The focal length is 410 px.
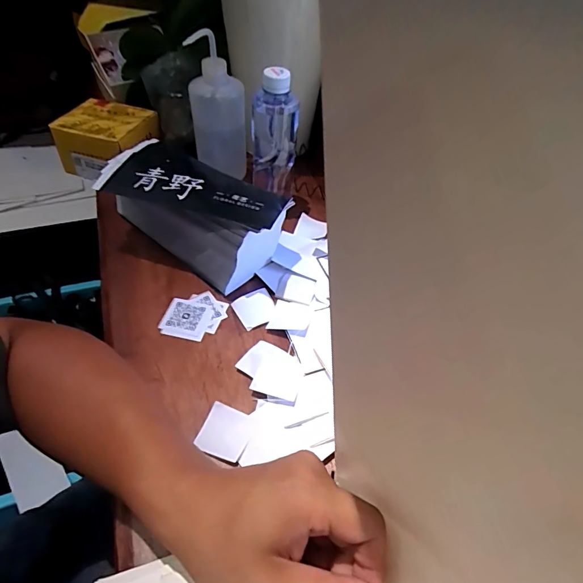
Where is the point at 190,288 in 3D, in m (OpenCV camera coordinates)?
(-0.119, -0.004, 0.478)

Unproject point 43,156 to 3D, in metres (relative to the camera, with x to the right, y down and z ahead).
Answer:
(-0.615, -0.335, 1.015)

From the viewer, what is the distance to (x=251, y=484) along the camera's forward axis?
237 millimetres

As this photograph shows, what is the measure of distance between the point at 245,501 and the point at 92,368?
0.184 meters

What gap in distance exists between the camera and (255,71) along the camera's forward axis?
2.508 feet

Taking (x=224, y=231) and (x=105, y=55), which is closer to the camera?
(x=224, y=231)

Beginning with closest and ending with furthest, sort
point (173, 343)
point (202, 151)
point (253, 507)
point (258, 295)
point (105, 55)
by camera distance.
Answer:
point (253, 507) → point (173, 343) → point (258, 295) → point (202, 151) → point (105, 55)

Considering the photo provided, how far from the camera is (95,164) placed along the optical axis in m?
0.591

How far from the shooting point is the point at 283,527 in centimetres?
21.7

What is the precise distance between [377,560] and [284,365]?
20.7cm

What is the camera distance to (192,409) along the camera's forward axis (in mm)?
381

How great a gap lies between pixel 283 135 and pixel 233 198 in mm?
131

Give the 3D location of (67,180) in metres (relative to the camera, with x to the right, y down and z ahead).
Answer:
(-0.528, -0.261, 0.961)

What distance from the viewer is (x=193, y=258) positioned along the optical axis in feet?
1.613

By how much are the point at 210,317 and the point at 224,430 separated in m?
0.134

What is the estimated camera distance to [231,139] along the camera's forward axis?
1.845ft

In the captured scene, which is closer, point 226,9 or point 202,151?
point 202,151

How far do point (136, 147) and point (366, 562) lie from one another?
49.4 cm

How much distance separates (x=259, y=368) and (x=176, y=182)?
23.3 cm

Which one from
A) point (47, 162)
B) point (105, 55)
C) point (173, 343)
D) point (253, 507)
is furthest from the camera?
point (47, 162)

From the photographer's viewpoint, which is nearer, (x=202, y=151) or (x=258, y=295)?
(x=258, y=295)

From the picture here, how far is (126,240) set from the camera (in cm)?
52.6

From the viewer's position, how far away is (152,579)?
10.57 inches
